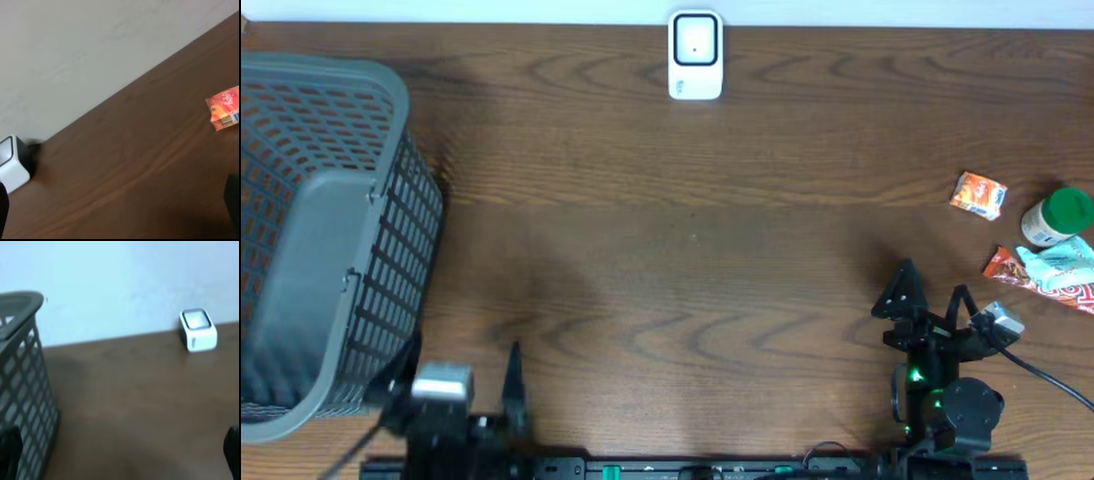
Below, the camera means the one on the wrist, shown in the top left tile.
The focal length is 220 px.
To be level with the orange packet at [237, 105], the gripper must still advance 0.202 m.
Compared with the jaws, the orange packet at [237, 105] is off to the right.
